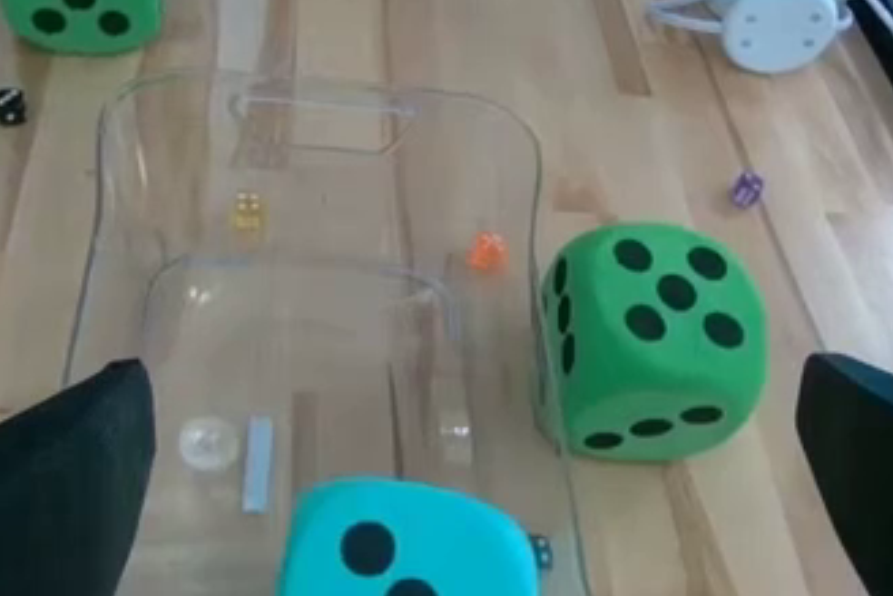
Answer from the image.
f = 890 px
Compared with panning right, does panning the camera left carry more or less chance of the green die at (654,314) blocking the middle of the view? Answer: less
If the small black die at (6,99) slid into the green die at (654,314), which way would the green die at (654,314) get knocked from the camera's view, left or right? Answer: right
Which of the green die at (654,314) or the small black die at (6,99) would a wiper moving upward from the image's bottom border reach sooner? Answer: the green die
